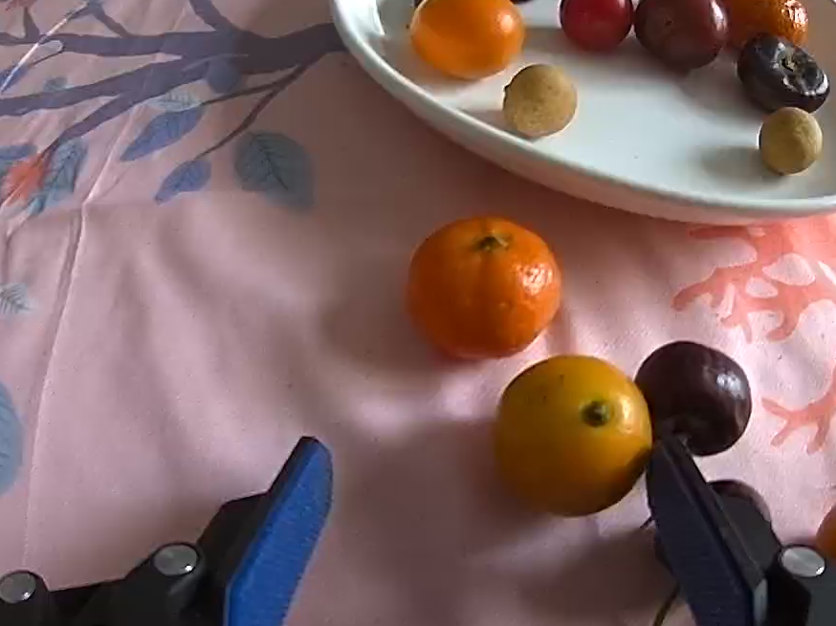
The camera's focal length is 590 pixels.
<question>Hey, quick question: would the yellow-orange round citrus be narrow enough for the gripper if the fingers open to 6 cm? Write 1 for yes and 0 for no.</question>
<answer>1</answer>
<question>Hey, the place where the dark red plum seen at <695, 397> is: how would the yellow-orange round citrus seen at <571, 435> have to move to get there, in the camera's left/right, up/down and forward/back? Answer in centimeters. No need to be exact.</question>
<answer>right 3 cm / up 0 cm / forward 2 cm</answer>
